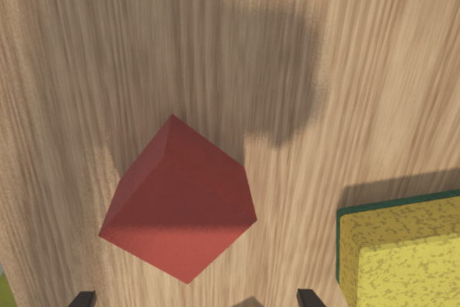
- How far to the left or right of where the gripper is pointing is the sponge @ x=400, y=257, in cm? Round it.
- 11 cm to the right
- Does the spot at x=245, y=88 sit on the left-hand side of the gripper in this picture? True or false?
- false
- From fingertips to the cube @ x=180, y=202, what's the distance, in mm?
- 39 mm
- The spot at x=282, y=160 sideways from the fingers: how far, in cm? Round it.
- 5 cm to the right
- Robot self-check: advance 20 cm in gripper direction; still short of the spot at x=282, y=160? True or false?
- false
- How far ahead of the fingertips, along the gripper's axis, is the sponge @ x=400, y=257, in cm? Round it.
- 4 cm
